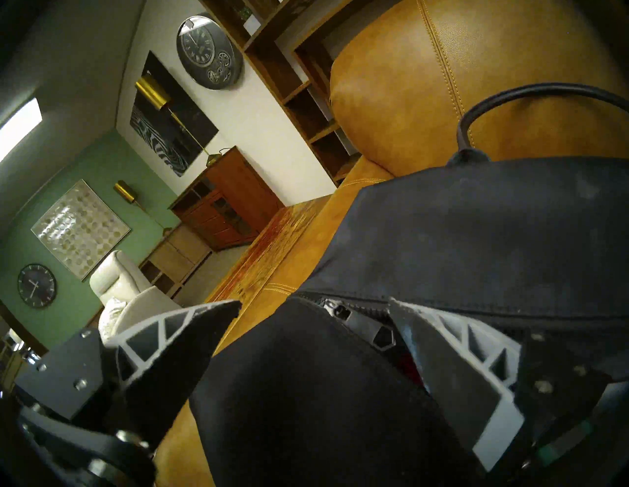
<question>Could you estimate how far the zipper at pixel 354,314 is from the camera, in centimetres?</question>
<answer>About 13.4 centimetres</answer>
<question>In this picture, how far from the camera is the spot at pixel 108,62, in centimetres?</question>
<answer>About 190.0 centimetres</answer>
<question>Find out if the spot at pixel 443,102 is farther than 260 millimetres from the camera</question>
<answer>Yep</answer>
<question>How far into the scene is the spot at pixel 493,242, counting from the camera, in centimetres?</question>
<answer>About 9.6 centimetres</answer>
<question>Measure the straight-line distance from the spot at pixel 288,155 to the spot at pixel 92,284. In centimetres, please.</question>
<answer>About 226.6 centimetres</answer>
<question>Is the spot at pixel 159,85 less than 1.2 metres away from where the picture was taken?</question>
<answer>Nope</answer>
